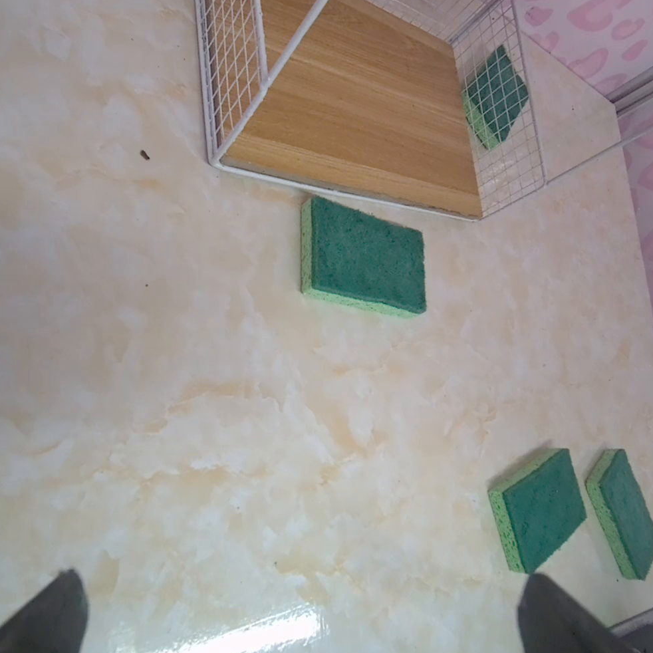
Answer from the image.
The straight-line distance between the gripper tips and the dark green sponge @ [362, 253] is 11.2 inches.
